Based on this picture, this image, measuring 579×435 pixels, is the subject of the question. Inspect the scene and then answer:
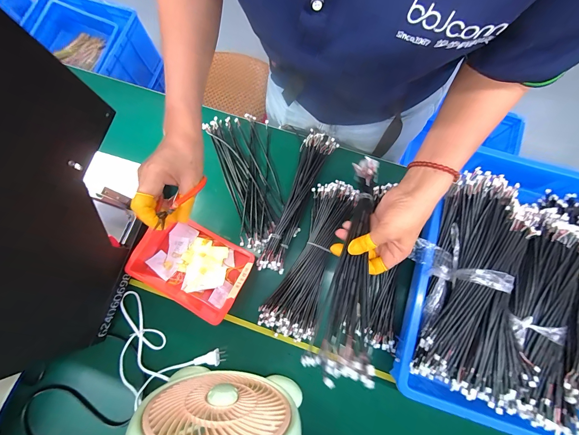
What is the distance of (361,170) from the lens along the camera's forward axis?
397 mm

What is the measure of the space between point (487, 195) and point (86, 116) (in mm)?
573

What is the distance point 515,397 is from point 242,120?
0.644 m

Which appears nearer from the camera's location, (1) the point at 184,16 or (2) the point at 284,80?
(1) the point at 184,16

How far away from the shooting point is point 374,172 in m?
0.378

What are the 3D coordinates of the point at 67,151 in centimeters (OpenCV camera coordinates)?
(-27.8, -8.2, 32.9)

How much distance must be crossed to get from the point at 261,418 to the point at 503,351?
34.8 centimetres

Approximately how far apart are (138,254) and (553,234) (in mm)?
686

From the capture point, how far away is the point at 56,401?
0.459 metres

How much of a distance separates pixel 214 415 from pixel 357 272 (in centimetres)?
24.6

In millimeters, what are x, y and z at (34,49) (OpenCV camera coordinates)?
(-235, -155, 241)

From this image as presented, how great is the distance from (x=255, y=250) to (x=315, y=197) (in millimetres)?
157

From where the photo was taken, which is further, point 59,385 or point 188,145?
point 59,385

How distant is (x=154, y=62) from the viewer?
1.176m

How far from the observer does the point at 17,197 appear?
0.956 feet

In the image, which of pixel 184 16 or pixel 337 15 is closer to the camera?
pixel 337 15

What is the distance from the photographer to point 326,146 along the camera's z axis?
53.3cm

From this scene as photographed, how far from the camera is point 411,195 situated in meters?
0.302

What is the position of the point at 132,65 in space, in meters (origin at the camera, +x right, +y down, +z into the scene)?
(-0.641, -0.620, 1.071)

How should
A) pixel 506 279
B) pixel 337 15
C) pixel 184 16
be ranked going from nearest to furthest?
pixel 337 15
pixel 184 16
pixel 506 279

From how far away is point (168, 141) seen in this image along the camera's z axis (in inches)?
12.26

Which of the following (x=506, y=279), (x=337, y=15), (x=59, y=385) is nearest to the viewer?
(x=337, y=15)

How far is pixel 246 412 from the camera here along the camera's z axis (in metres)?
0.333
